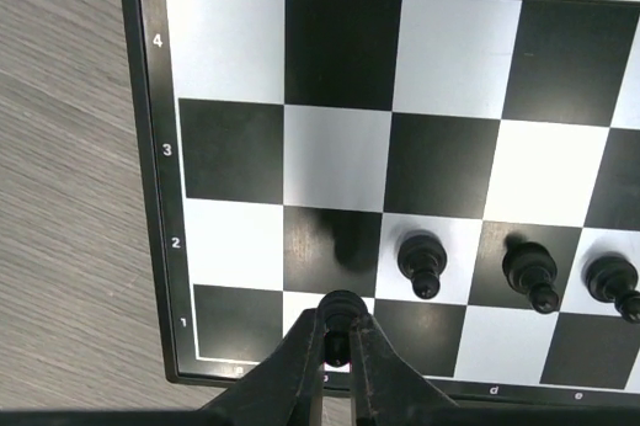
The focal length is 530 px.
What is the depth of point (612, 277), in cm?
16.7
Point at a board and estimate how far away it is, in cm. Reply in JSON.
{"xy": [592, 104], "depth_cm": 15.0}
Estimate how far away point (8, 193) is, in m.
0.190
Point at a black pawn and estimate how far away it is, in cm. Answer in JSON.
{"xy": [611, 276], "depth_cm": 16.7}
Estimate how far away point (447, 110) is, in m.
0.153
